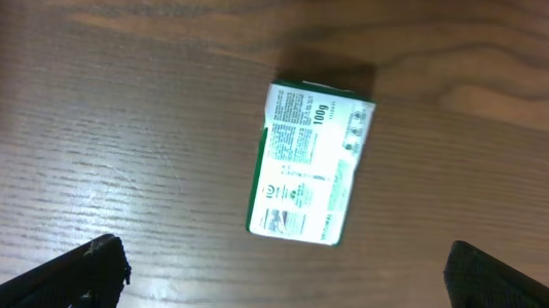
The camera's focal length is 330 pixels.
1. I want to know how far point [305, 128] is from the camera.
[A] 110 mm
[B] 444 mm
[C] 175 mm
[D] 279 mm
C
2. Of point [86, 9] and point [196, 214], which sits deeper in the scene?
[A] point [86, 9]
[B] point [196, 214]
B
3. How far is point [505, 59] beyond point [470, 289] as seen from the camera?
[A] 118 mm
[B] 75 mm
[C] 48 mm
A
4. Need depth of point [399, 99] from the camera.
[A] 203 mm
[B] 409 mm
A
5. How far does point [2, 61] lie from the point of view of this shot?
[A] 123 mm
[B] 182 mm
B
